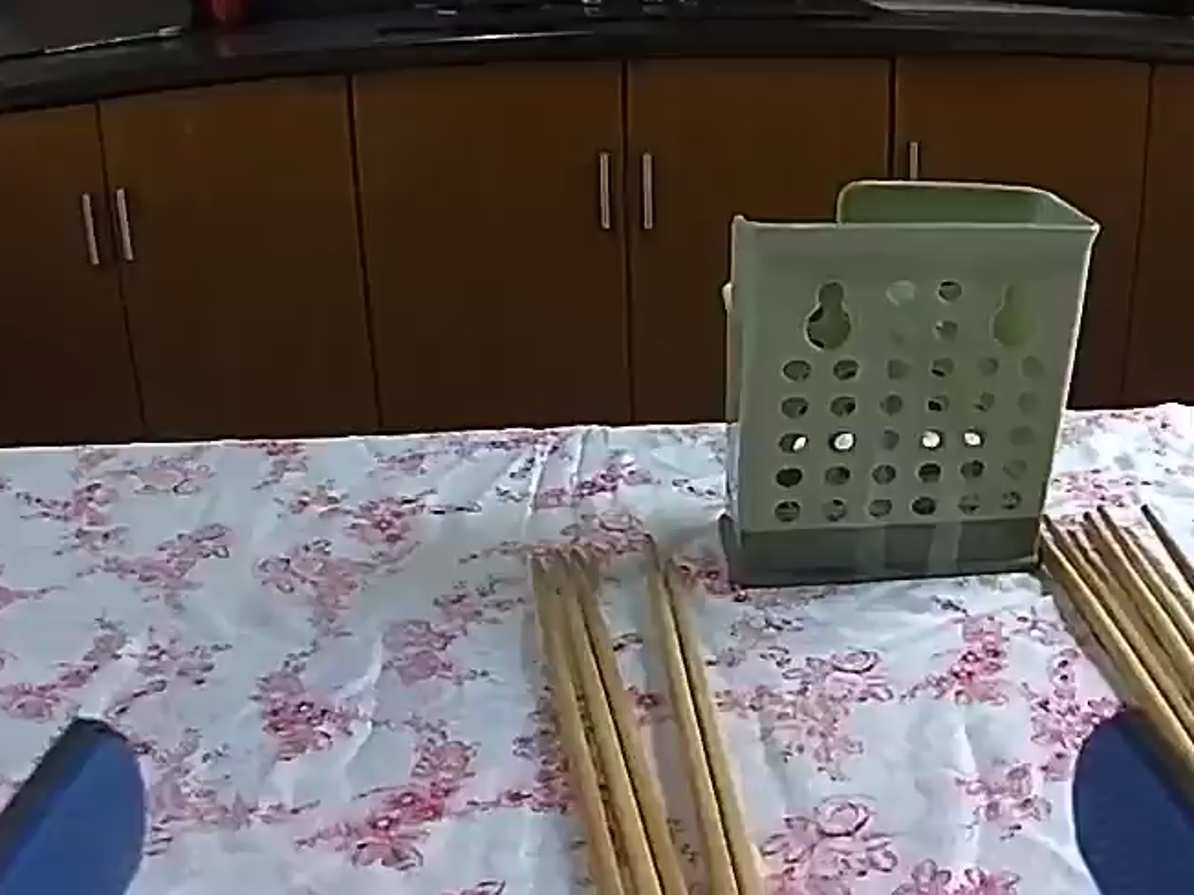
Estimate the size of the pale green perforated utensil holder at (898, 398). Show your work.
Real size ≈ 15.3 cm
Edges: (904, 578), (913, 181)
Size in pixels = √((913 - 904)² + (578 - 181)²) = 397 px
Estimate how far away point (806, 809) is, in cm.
30.6
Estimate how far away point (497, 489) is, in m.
0.50
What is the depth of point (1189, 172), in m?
1.53
